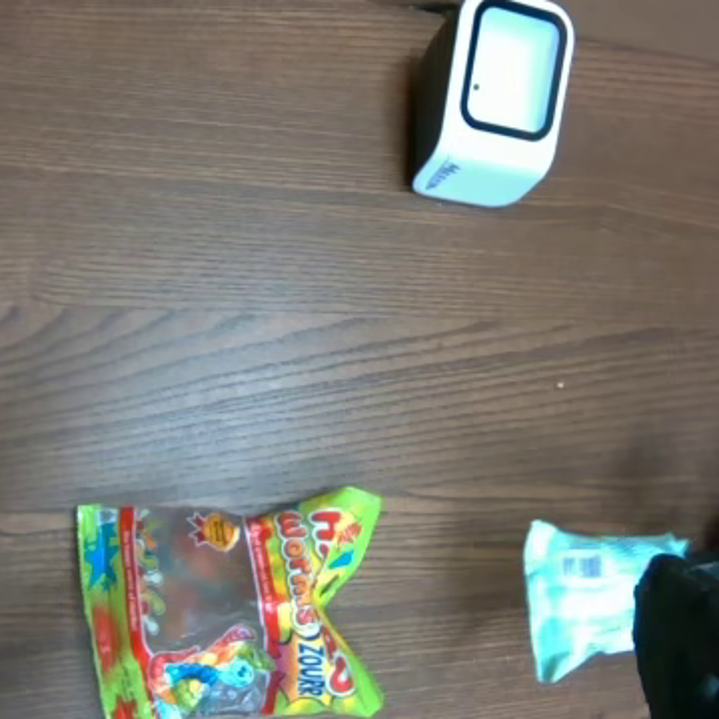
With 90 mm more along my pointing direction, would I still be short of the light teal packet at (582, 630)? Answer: yes
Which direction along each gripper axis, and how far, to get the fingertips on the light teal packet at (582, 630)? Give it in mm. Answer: right 160 / down 210 / forward 177
